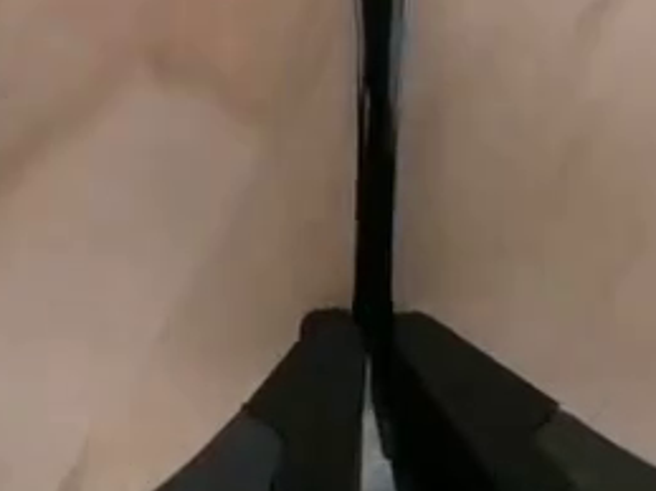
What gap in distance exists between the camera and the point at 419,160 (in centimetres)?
10.2

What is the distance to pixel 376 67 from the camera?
9.9 cm

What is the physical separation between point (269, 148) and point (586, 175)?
3.9 centimetres

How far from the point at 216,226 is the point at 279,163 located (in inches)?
0.46

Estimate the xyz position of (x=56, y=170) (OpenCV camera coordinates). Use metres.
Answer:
(-0.035, -0.010, 0.103)

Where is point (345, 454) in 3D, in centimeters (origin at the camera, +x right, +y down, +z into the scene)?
(0.1, 1.7, 6.7)

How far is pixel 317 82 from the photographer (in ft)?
0.326

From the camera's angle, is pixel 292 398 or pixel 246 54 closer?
pixel 292 398

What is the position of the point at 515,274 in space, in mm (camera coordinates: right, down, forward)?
(24, 4, 106)

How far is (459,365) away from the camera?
0.280 feet

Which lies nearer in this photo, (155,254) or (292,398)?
(292,398)

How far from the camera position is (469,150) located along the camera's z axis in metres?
0.102

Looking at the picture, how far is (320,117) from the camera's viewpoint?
101 millimetres

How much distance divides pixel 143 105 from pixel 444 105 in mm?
37

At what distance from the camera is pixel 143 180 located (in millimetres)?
103

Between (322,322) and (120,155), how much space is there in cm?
3.3

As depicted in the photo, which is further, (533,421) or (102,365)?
(102,365)

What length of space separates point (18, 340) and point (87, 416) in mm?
14

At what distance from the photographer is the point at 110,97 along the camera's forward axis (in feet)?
0.329

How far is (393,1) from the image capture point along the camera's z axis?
0.315 feet

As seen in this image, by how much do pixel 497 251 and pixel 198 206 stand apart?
3.8 cm
